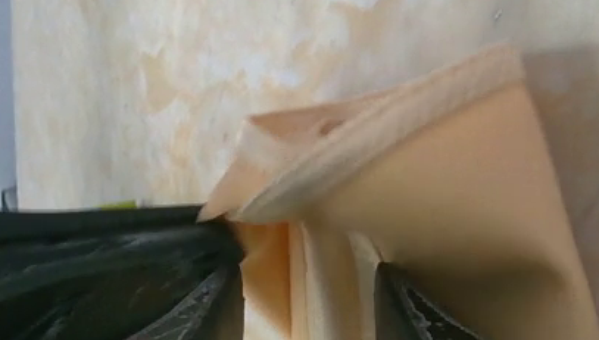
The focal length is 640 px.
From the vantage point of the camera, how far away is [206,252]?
0.141 meters

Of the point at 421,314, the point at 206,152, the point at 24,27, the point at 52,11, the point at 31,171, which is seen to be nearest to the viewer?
the point at 421,314

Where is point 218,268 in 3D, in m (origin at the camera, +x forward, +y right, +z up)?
(0.139, -0.017, -0.022)

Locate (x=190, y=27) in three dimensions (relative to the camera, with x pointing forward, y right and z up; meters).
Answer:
(0.253, -0.042, 0.056)

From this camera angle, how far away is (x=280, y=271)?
0.164 metres

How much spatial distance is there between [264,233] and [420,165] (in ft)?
0.160

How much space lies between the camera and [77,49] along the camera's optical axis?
1.282ft

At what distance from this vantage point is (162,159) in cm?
29.4

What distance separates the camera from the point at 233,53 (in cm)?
22.6

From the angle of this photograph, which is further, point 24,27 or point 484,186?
point 24,27

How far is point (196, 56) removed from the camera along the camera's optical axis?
0.253 metres

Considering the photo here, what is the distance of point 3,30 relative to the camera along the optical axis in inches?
23.90

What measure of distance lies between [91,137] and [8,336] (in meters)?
0.270

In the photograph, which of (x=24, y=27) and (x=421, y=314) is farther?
(x=24, y=27)

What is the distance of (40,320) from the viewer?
128mm

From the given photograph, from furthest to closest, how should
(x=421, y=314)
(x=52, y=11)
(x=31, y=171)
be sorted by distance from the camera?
(x=31, y=171), (x=52, y=11), (x=421, y=314)

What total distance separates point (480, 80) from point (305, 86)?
82 millimetres

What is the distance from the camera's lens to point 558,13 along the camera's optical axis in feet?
0.388

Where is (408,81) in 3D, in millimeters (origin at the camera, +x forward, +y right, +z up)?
(154, 26, 21)

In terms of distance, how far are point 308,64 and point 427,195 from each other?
0.273ft

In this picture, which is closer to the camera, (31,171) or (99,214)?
(99,214)

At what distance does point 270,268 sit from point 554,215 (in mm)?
74

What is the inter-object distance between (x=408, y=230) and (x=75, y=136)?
33.8cm
